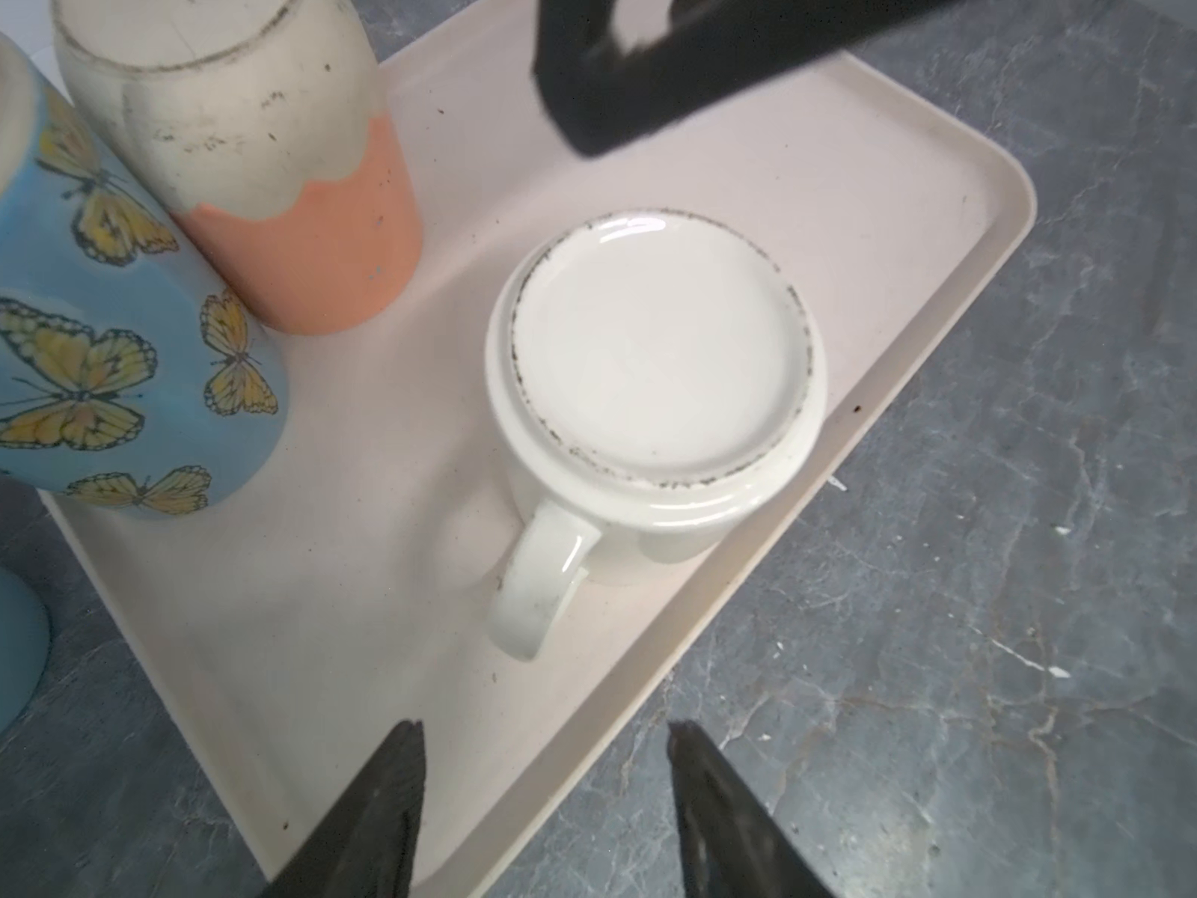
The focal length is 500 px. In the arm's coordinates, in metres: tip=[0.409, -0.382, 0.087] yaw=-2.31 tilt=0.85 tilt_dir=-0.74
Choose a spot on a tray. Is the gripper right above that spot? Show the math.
Tray: at (296, 606)
Going straight down, the gripper lands at: (546, 716)
Error right in the image: about -0.087 m
Error up in the image: about 0.033 m
Image right, in the arm's axes = (cos(yaw), sin(yaw)) = (cos(-2.31), sin(-2.31)) = (-0.674, -0.739)
Image up, in the arm's axes = (-sin(yaw), cos(yaw)) = (0.739, -0.674)
Move = error right * image right + error up * image up = -0.087 * (-0.674, -0.739) + 0.033 * (0.739, -0.674) = (0.083, 0.042) m
Target = tip + move = (0.409, -0.382) + (0.083, 0.042) = (0.492, -0.340) m
Length of the move = sqrt(0.083^2 + 0.042^2) = 0.093 m
Lined up (within 0.02 m)? 0.093 >= 0.02, so no
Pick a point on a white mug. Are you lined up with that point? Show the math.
White mug: at (655, 366)
Going straight down, the gripper lands at: (546, 716)
Error right in the image: about 0.026 m
Error up in the image: about 0.072 m
Image right, in the arm's axes = (cos(yaw), sin(yaw)) = (cos(-2.31), sin(-2.31)) = (-0.674, -0.739)
Image up, in the arm's axes = (-sin(yaw), cos(yaw)) = (0.739, -0.674)
Move = error right * image right + error up * image up = 0.026 * (-0.674, -0.739) + 0.072 * (0.739, -0.674) = (0.036, -0.068) m
Target = tip + move = (0.409, -0.382) + (0.036, -0.068) = (0.445, -0.450) m
Length of the move = sqrt(0.036^2 + (-0.068)^2) = 0.077 m
Lined up (within 0.02 m)? 0.077 >= 0.02, so no
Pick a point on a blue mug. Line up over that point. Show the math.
Blue mug: at (47, 341)
Going straight down, the gripper lands at: (546, 716)
Error right in the image: about -0.110 m
Error up in the image: about 0.078 m
Image right, in the arm's axes = (cos(yaw), sin(yaw)) = (cos(-2.31), sin(-2.31)) = (-0.674, -0.739)
Image up, in the arm's axes = (-sin(yaw), cos(yaw)) = (0.739, -0.674)
Move = error right * image right + error up * image up = -0.110 * (-0.674, -0.739) + 0.078 * (0.739, -0.674) = (0.132, 0.029) m
Target = tip + move = (0.409, -0.382) + (0.132, 0.029) = (0.541, -0.353) m
Length of the move = sqrt(0.132^2 + 0.029^2) = 0.135 m
Lined up before the move (within 0.02 m)? 0.135 >= 0.02, so no
